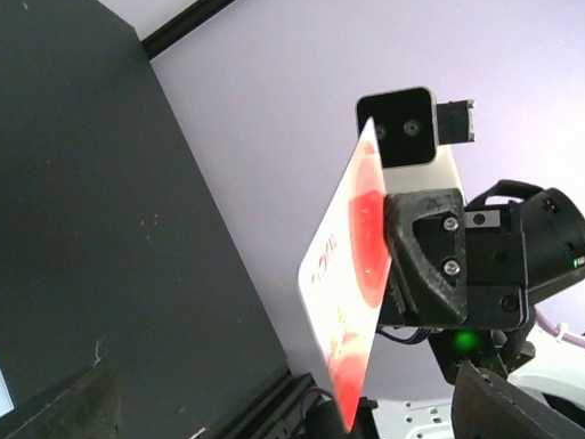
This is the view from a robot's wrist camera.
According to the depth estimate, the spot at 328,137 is 82.5 centimeters from the camera.
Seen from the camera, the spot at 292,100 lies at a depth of 84.9 centimeters.
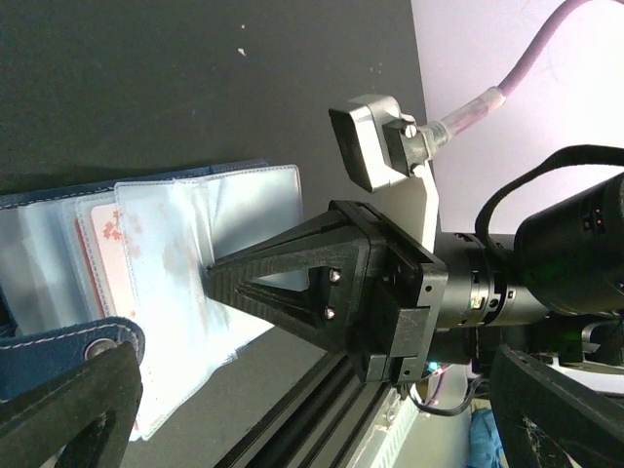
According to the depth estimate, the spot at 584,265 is 16.0 centimeters from the camera.
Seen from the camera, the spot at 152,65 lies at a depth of 18.3 centimeters.
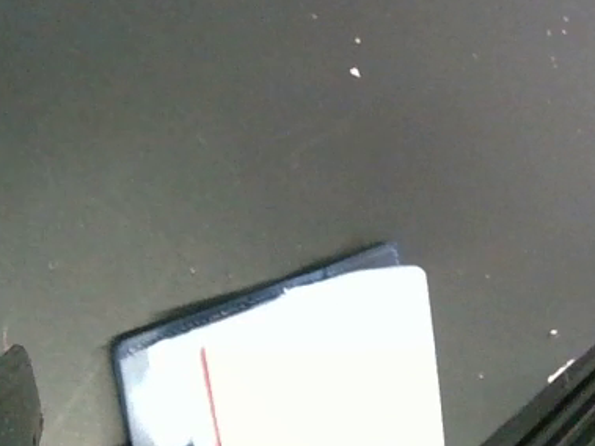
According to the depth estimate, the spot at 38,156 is 20.1 centimeters from the camera.
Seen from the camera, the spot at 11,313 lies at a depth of 19.5 centimeters.
